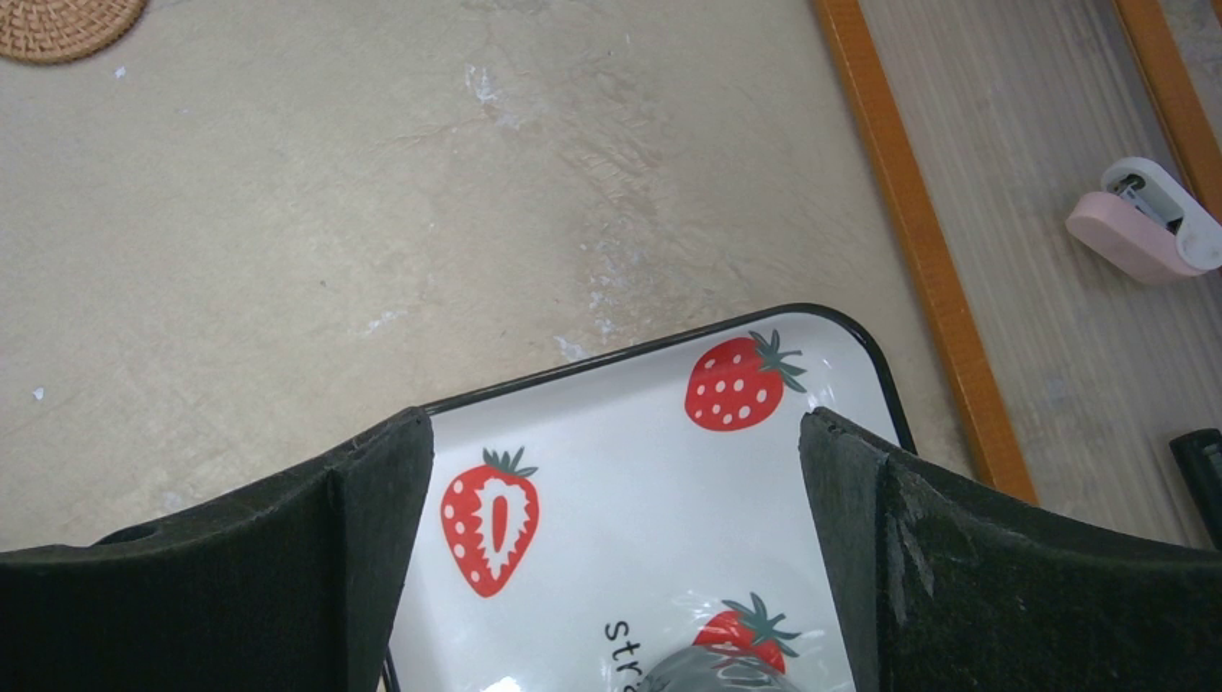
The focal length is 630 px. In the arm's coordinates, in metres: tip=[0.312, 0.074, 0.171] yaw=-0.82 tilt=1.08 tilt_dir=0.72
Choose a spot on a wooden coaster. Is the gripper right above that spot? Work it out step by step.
Wooden coaster: at (52, 29)
Spot straight below the gripper: (603, 445)
Gap right in the image ≈ -0.277 m
Gap up in the image ≈ 0.205 m
Image right, in the arm's axes = (cos(yaw), sin(yaw)) = (cos(-0.82), sin(-0.82)) = (0.682, -0.731)
Image up, in the arm's axes = (-sin(yaw), cos(yaw)) = (0.731, 0.682)
Move = gap right × image right + gap up × image up = -0.277 × (0.682, -0.731) + 0.205 × (0.731, 0.682) = (-0.039, 0.342) m
Target = tip + move = (0.312, 0.074) + (-0.039, 0.342) = (0.273, 0.416) m
Length of the move = √((-0.039)² + 0.342²) = 0.344 m
Lined up (within 0.02 m)? 0.344 ≥ 0.02, so no
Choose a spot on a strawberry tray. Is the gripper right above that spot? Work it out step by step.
Strawberry tray: at (617, 541)
Spot straight below the gripper: (603, 445)
Gap right in the image ≈ 0.008 m
Gap up in the image ≈ -0.046 m
Image right, in the arm's axes = (cos(yaw), sin(yaw)) = (cos(-0.82), sin(-0.82)) = (0.682, -0.731)
Image up, in the arm's axes = (-sin(yaw), cos(yaw)) = (0.731, 0.682)
Move = gap right × image right + gap up × image up = 0.008 × (0.682, -0.731) + (-0.046) × (0.731, 0.682) = (-0.028, -0.037) m
Target = tip + move = (0.312, 0.074) + (-0.028, -0.037) = (0.284, 0.037) m
Length of the move = √((-0.028)² + (-0.037)²) = 0.046 m
Lined up (within 0.02 m)? 0.046 ≥ 0.02, so no
